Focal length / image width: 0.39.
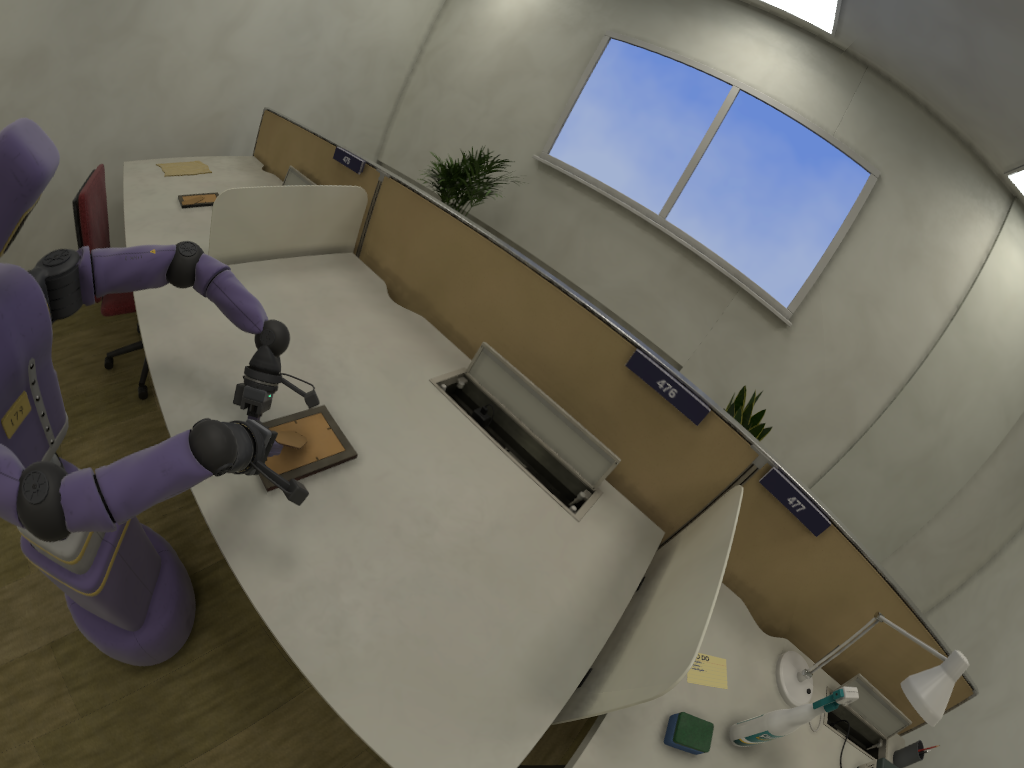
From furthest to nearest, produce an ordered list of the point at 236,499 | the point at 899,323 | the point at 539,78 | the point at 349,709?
the point at 539,78 > the point at 899,323 > the point at 236,499 > the point at 349,709

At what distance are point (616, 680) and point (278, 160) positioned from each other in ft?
7.995

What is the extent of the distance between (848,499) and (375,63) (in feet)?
13.569

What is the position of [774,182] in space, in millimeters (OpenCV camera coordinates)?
(1241, -952, 1432)

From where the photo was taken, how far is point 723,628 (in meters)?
0.716

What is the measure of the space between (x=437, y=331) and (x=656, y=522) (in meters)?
0.818

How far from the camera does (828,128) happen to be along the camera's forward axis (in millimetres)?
1178

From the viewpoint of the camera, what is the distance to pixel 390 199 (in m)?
1.212

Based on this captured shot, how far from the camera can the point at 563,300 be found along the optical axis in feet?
3.156

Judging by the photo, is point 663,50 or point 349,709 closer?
point 349,709

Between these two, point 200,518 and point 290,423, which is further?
point 200,518

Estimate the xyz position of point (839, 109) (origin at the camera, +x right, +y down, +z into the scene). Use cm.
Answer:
(155.1, -130.0, 110.4)

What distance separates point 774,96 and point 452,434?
209.6cm

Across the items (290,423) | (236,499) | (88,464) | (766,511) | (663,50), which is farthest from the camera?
(663,50)

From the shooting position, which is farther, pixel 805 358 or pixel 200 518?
pixel 805 358

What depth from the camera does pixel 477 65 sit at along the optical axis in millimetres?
2105

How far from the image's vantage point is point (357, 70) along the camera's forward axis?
2104 mm

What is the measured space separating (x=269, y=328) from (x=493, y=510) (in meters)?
0.526

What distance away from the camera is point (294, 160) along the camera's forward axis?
1.525 meters

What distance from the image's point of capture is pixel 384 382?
0.891 m

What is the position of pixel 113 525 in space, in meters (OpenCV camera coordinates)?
(-0.396, 0.141, 0.235)

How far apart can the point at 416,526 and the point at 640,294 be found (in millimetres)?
1752

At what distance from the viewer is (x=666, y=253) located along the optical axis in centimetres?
186.1
